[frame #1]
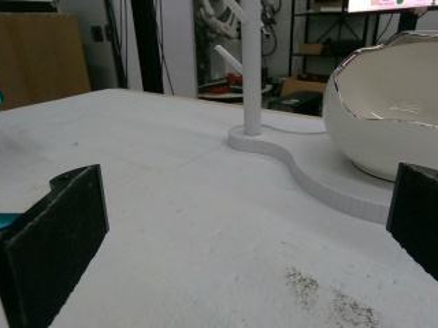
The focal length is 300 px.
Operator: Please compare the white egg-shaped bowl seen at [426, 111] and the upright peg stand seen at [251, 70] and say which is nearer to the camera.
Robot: That's the white egg-shaped bowl.
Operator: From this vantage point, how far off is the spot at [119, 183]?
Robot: Roughly 10.9 inches from the viewpoint.
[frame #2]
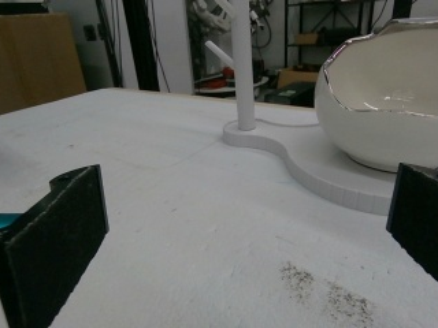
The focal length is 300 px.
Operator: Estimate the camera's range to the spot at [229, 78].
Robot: Roughly 119.7 inches from the viewpoint.
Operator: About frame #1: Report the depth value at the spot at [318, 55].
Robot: 107.5 inches from the camera.
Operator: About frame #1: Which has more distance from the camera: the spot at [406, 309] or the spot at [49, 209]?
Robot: The spot at [406, 309] is farther.
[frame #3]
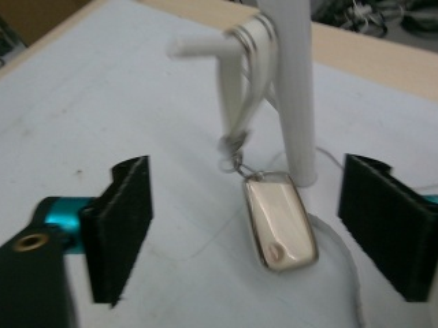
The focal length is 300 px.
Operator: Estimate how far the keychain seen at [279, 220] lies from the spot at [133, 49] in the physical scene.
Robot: That's roughly 13.4 inches.
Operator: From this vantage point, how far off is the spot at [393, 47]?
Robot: 12.3 inches or so.
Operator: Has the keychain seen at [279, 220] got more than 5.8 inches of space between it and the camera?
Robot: Yes
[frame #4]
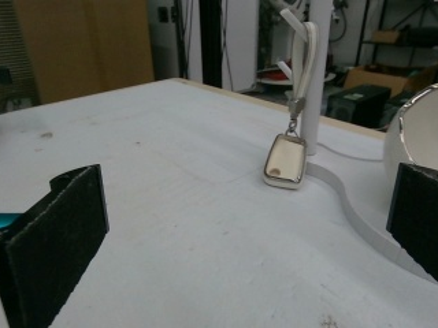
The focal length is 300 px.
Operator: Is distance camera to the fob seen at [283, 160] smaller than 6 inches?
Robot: No
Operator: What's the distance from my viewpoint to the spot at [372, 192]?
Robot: Its depth is about 10.7 inches.
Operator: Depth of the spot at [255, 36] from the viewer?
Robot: Depth: 99.4 inches.
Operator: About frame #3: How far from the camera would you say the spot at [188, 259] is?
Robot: 9.0 inches.
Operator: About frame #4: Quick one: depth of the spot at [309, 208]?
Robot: 10.8 inches or so.
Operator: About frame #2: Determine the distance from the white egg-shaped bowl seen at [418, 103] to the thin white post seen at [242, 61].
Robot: They're about 6.6 inches apart.
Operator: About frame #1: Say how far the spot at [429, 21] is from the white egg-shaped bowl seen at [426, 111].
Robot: Roughly 93.5 inches.
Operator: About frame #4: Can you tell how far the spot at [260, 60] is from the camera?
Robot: Estimated at 116.0 inches.
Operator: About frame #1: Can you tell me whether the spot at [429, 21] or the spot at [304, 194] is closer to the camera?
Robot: The spot at [304, 194] is closer to the camera.
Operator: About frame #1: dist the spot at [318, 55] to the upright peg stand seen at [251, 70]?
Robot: Estimated: 107.0 inches.
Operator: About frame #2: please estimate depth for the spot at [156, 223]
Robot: I'd say 8.6 inches.
